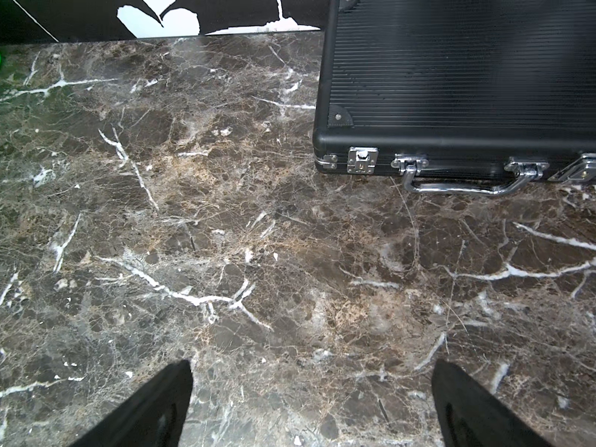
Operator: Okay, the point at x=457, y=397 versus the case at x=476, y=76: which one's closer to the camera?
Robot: the point at x=457, y=397
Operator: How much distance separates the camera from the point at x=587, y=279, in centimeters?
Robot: 22cm or so.
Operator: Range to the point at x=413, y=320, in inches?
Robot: About 9in.
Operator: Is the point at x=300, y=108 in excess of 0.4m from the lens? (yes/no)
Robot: No.
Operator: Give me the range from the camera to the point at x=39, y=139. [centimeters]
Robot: It's 38cm away.
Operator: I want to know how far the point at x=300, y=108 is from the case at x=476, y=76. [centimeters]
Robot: It comes to 19cm.
